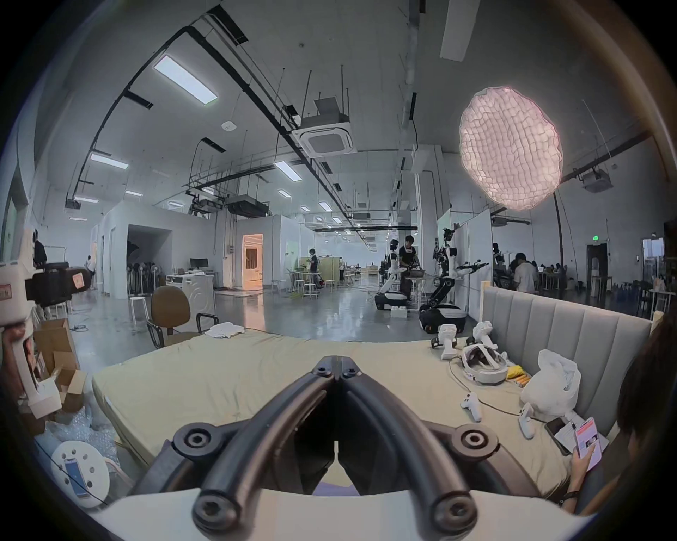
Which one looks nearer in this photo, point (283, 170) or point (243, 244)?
point (283, 170)

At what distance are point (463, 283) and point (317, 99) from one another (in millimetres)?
5482

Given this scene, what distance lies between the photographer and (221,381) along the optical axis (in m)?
0.689

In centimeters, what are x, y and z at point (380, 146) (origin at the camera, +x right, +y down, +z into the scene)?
(144.7, -426.8, 594.2)

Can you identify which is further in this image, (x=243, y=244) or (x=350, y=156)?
(x=243, y=244)

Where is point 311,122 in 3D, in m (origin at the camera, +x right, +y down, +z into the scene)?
(-0.459, -2.527, 2.784)

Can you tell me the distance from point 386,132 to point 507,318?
6.330 meters

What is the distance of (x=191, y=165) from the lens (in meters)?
5.787

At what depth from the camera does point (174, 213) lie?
18.004 ft

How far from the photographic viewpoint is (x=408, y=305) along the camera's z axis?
4.114 metres

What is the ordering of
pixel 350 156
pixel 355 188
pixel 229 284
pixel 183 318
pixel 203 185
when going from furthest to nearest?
pixel 355 188
pixel 229 284
pixel 350 156
pixel 203 185
pixel 183 318

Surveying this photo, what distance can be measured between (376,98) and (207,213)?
7.777 metres

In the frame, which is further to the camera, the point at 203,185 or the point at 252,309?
the point at 203,185

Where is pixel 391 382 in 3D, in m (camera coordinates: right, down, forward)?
(0.226, 0.477, 0.750)

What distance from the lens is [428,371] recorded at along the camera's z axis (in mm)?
807

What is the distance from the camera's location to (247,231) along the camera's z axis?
25.428 ft

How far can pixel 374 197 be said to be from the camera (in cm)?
829.6

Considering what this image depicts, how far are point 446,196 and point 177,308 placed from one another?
7127mm

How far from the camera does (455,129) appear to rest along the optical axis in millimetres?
4453

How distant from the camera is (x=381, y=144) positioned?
5816 mm

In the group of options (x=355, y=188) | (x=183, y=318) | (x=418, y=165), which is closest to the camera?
(x=183, y=318)

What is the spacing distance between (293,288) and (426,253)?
4.745 metres

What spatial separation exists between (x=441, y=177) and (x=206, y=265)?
30.240 ft
